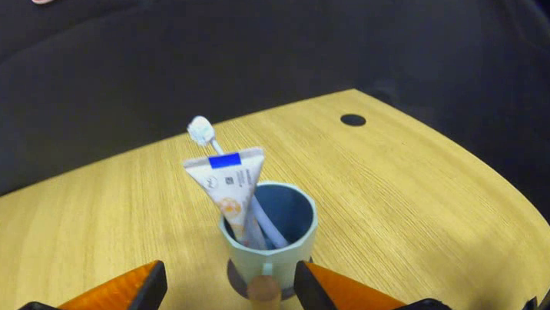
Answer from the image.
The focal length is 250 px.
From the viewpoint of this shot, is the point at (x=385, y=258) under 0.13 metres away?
no
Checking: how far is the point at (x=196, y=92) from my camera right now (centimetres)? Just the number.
38.2
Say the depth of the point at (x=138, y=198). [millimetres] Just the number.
377
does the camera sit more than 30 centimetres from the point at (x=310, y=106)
yes
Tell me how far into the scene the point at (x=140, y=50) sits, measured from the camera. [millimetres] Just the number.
289
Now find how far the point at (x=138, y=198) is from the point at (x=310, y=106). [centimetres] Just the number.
42.1
